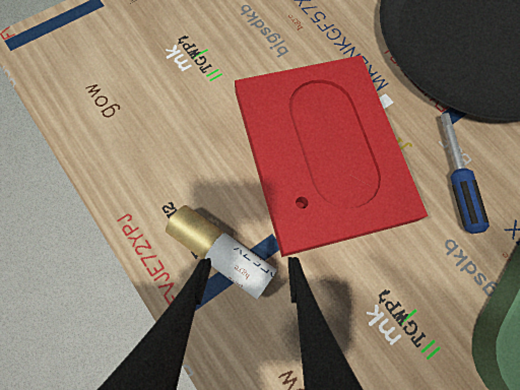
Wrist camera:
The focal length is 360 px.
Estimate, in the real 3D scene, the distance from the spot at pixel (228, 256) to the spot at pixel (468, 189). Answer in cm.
approx. 16.3 cm
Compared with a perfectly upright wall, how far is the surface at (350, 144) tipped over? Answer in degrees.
approx. 90°
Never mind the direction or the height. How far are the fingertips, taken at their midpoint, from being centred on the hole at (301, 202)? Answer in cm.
approx. 5.8 cm
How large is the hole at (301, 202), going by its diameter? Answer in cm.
approx. 0.8 cm
